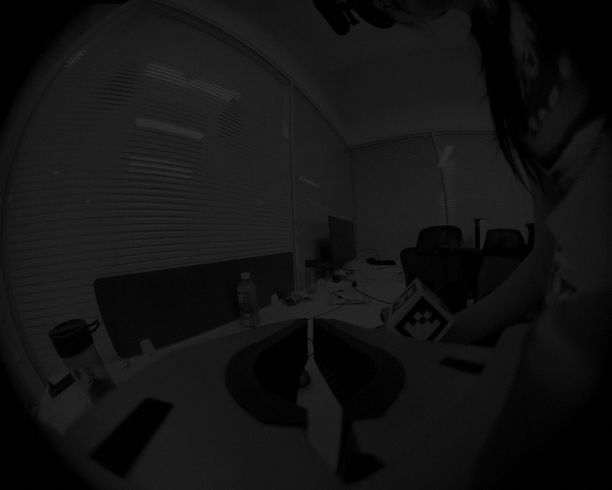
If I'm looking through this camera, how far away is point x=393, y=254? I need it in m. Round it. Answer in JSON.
{"result_m": 1.7}
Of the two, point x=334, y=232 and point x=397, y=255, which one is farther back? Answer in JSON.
{"result": "point x=397, y=255"}
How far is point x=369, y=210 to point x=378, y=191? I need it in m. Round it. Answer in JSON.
{"result_m": 0.3}
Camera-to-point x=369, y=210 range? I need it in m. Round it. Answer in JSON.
{"result_m": 1.8}
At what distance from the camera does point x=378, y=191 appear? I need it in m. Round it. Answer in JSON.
{"result_m": 1.8}
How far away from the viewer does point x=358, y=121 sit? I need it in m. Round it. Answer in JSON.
{"result_m": 1.7}
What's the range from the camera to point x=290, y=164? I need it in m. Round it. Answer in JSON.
{"result_m": 0.8}
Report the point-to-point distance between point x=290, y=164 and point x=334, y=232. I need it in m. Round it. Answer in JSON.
{"result_m": 0.5}
